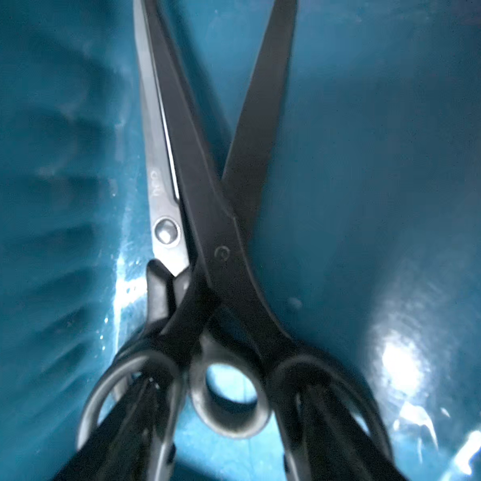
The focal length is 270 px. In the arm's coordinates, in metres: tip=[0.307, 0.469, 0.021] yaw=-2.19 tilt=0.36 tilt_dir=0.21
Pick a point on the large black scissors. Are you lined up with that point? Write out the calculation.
Large black scissors: at (316, 398)
Going straight down, the gripper lands at: (223, 373)
Offset right in the picture ≈ 0.031 m
Offset up in the picture ≈ 0.010 m (as if seen from straight overhead; perspective puts the point's pixel below the landing spot)
Picture right, in the arm's axes = (cos(yaw), sin(yaw)) = (cos(-2.19), sin(-2.19)) = (-0.580, -0.814)
Picture up, in the arm's axes = (-sin(yaw), cos(yaw)) = (0.814, -0.580)
Move = offset right · picture right + offset up · picture up = 0.031 · (-0.580, -0.814) + 0.010 · (0.814, -0.580) = (-0.010, -0.031) m
Target = tip + move = (0.307, 0.469) + (-0.010, -0.031) = (0.297, 0.438) m
Length of the move = √((-0.010)² + (-0.031)²) = 0.033 m
Lined up (within 0.02 m)? 0.033 ≥ 0.02, so no
